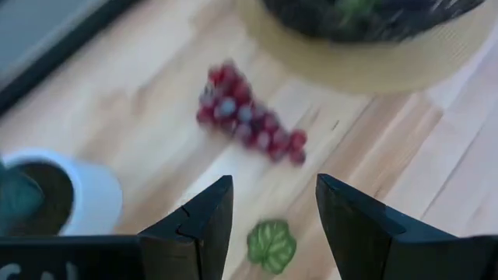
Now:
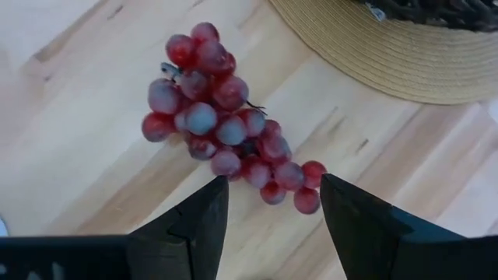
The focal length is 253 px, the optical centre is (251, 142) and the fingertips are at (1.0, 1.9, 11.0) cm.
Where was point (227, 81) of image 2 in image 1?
[240, 84]
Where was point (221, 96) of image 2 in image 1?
[237, 93]
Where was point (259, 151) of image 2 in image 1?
[263, 125]
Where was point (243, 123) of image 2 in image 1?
[251, 107]
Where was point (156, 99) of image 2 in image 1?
[203, 101]
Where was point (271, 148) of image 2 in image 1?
[269, 122]
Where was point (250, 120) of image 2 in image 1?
[255, 106]
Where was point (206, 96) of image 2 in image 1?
[229, 94]
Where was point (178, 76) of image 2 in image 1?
[214, 89]
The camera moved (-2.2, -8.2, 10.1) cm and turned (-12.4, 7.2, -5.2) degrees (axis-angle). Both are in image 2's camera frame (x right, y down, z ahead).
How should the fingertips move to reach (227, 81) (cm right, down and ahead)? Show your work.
In image 1: (240, 84)
Lens distortion: small
Without the rotation = (240, 84) rotated by (12.4, -7.2, 5.2) degrees = (214, 19)
Parallax in y = 19 - 81 = -62 px
Pixels from centre = 19 - 142 = -123 px
Depth = (focal length · move down - pixels from centre · move ahead) / parallax = (253 · (-8.2) - (-123) · 10.1) / (-62) = (-2074.6 - (-1242.3)) / (-62) = -832.3 / (-62) = 13.4 cm
Right of the camera = (x - centre x) · depth / focal length = (227 - 251) · 13.4 / 253 = -1.3 cm
Down from the camera = (y - centre y) · depth / focal length = (81 - 142) · 13.4 / 253 = -3.2 cm
From the fingertips = (right, down, depth) - fingertips = (-1.3, -3.2, 13.4) - (1.0, 1.9, 11.0) = (-2.3, -5.1, 2.4) cm
Is that point where the fingertips would close? no
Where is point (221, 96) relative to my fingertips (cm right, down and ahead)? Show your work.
In image 1: (237, 93)
Lens distortion: small
Without the rotation = (237, 93) rotated by (12.4, -7.2, 5.2) degrees = (210, 29)
Parallax in y = 29 - 96 = -67 px
Pixels from centre = 29 - 142 = -113 px
Depth = (focal length · move down - pixels from centre · move ahead) / parallax = (253 · (-8.2) - (-113) · 10.1) / (-67) = (-2074.6 - (-1141.3)) / (-67) = -933.3 / (-67) = 13.9 cm
Right of the camera = (x - centre x) · depth / focal length = (221 - 251) · 13.9 / 253 = -1.6 cm
Down from the camera = (y - centre y) · depth / focal length = (96 - 142) · 13.9 / 253 = -2.5 cm
From the fingertips = (right, down, depth) - fingertips = (-1.6, -2.5, 13.9) - (1.0, 1.9, 11.0) = (-2.6, -4.4, 2.9) cm
Is that point where the fingertips would close? no
